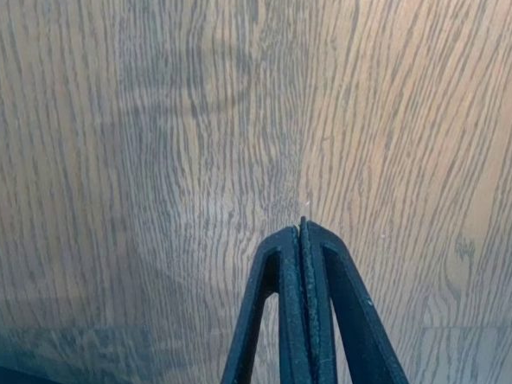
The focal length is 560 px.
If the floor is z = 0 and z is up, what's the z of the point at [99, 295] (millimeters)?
0
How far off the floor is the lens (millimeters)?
376
